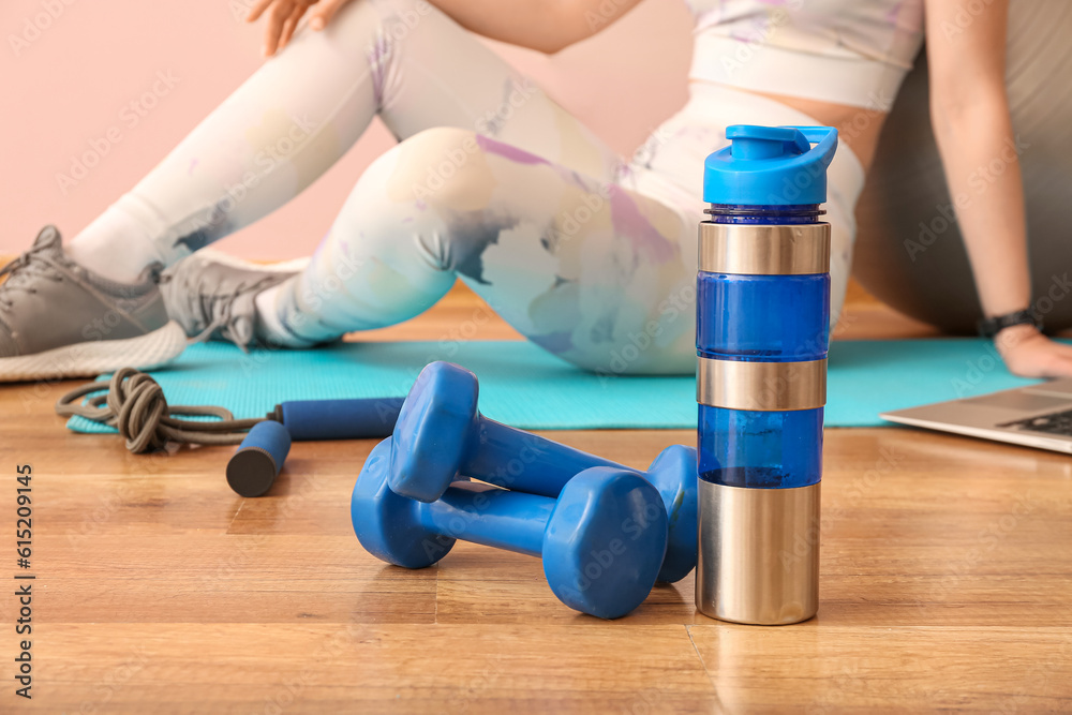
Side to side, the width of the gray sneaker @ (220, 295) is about 9.2 cm.
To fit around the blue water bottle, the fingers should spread 6.1 cm.
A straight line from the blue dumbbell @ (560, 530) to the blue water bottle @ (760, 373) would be 12.6 cm long.
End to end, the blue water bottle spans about 24.2 cm.
